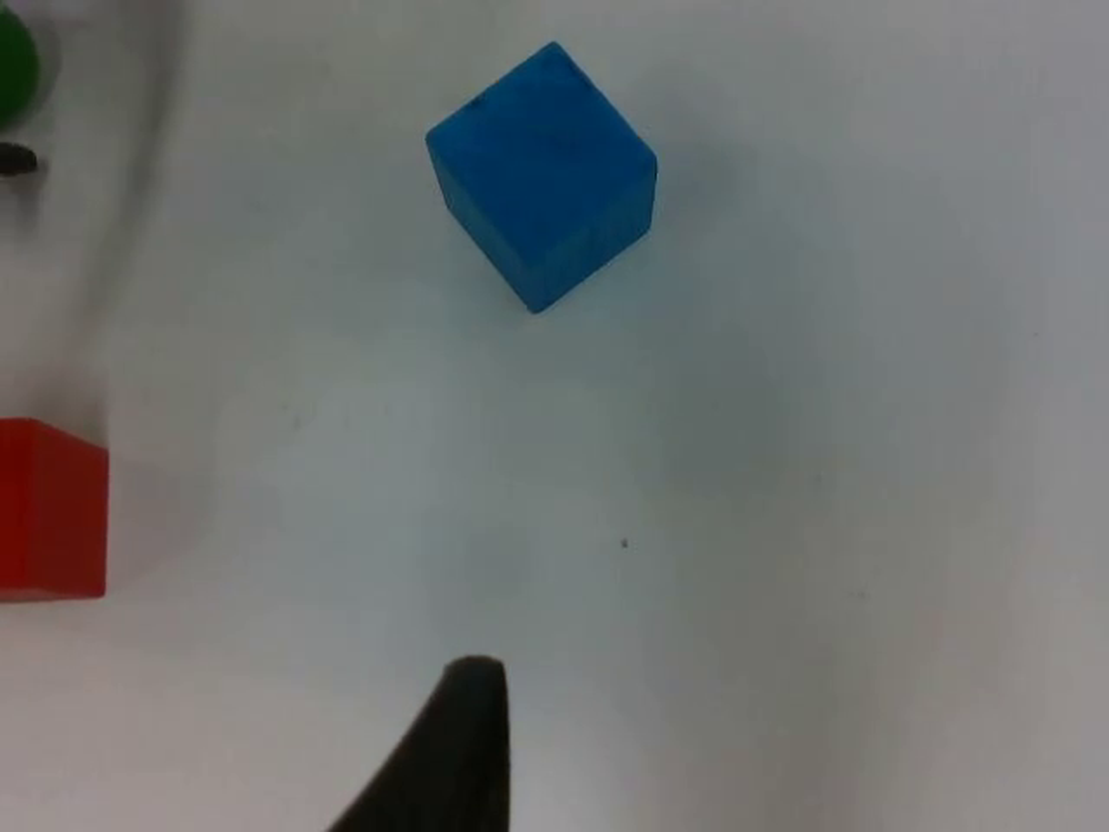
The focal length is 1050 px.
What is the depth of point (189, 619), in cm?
33.2
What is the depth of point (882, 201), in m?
0.35
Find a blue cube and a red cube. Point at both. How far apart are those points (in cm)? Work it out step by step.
Blue cube: at (541, 174), depth ≈ 30.5 cm
Red cube: at (51, 510), depth ≈ 30.2 cm
Gap in the image plane ≈ 16.9 cm
Depth gap = 30.5 − 30.2 = 0.3 cm
Straight-line distance = √(gap in the image plane² + depth gap²) = √(16.9² + 0.3²) = 16.9 cm
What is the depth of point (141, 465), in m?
0.34
